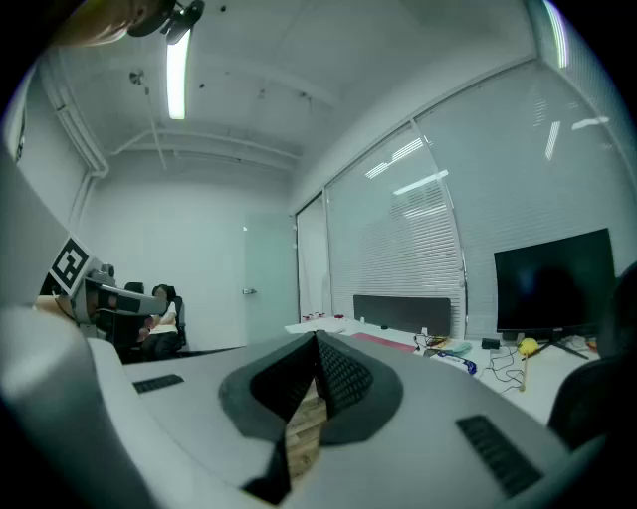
Camera-to-surface at (301, 178) range? Report lengths in meters. Roughly is fine. Leave out the unit. 2.4
Camera-to-surface at (296, 276) range? Report lengths in meters. Roughly is fine. Leave out the unit. 2.4
Camera-to-surface at (343, 205) range? Report lengths in meters. Roughly is fine. Leave out the unit. 1.5
Camera-to-surface at (200, 147) range? Report lengths in meters. Roughly is fine. Leave out the unit. 1.8
Camera-to-surface at (298, 253) range? Report lengths in meters. Roughly is fine. Leave out the unit. 2.5
Camera-to-surface at (185, 249) range? Report lengths in meters. Roughly is fine. Leave out the unit. 1.8
the depth at the surface at (354, 208)? Report lengths in meters. Roughly is fine. Leave out the unit. 1.4
Give an estimate of the distance between the surface at (354, 208) and the surface at (343, 205). Report lengths in meters. Roughly is fine. Leave out the unit. 0.2
